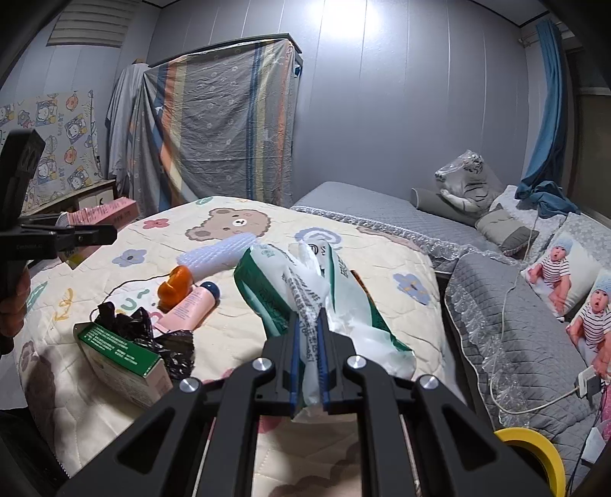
**Range to the point at (132, 202)?**
171 mm

**Range to the point at (359, 218)?**
1135 mm

**The point at (311, 360) is less than 200 mm from camera, true? Write 1 for yes and 0 for no.**
1

**The point at (439, 423) or the point at (179, 126): which one is farther away from the camera?**
the point at (179, 126)

